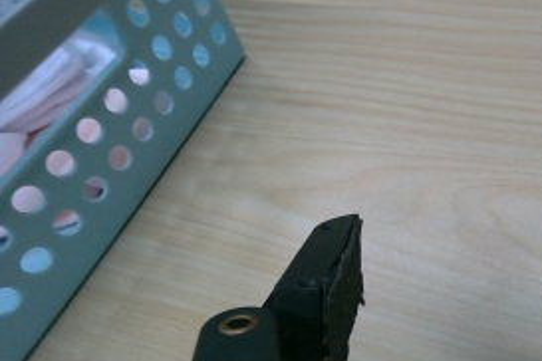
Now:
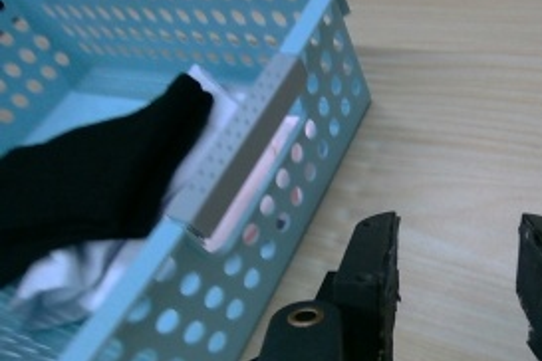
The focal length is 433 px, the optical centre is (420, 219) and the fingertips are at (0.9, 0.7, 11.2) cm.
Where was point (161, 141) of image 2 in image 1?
out of view
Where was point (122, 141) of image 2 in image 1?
out of view
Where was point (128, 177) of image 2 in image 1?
out of view
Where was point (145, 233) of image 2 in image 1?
out of view
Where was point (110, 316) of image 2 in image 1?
out of view
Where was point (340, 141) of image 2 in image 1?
[195, 98]
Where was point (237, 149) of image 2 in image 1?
out of view
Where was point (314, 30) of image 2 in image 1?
out of view
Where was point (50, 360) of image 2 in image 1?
out of view
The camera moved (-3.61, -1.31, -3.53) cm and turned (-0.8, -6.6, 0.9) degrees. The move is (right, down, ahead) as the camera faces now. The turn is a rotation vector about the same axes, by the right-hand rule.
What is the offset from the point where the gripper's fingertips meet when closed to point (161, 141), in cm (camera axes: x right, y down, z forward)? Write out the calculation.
Match in image 1: out of view, so can't triangulate
Estimated depth ≈ 22.9 cm
Right of the camera = (x - centre x) × depth / focal length = (161 - 420) × 22.9 / 433 = -13.7 cm
Down from the camera = (y - centre y) × depth / focal length = (141 - 219) × 22.9 / 433 = -4.1 cm
From the fingertips = (right, down, depth) - fingertips = (-13.7, -4.1, 22.9) - (0.9, 0.7, 11.2) = (-14.6, -4.8, 11.7) cm
Is that point where the fingertips would close? no
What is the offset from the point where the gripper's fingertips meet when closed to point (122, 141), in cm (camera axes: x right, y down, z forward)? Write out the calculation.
Match in image 1: out of view, so can't triangulate
Estimated depth ≈ 23.4 cm
Right of the camera = (x - centre x) × depth / focal length = (122 - 420) × 23.4 / 433 = -16.1 cm
Down from the camera = (y - centre y) × depth / focal length = (141 - 219) × 23.4 / 433 = -4.2 cm
From the fingertips = (right, down, depth) - fingertips = (-16.1, -4.2, 23.4) - (0.9, 0.7, 11.2) = (-17.0, -4.9, 12.2) cm
Is that point where the fingertips would close? no
